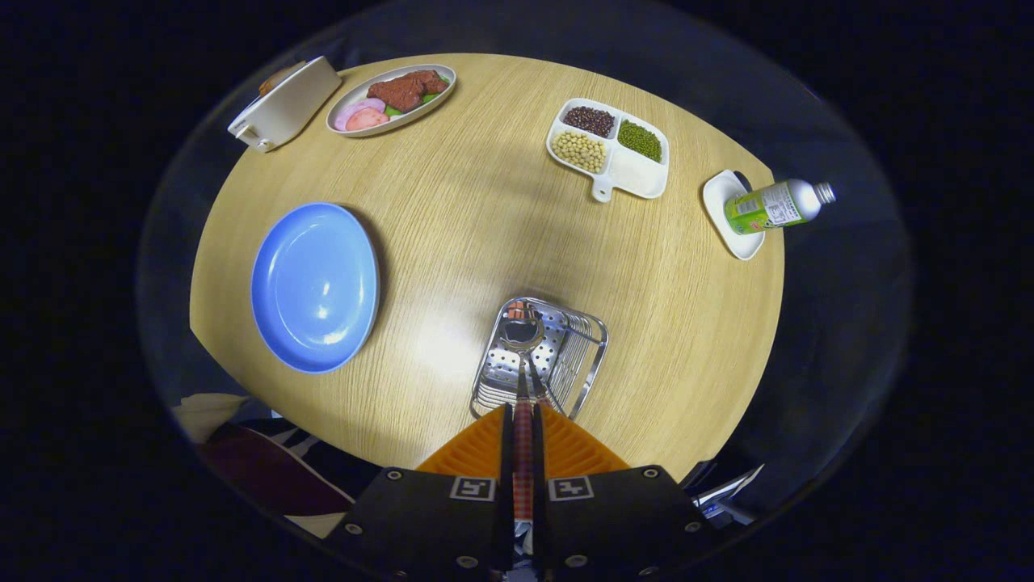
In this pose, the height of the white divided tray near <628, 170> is twenty millimetres.
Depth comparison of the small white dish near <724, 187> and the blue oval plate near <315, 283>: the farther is the small white dish.
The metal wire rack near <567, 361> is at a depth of two hundred sixty-two millimetres.
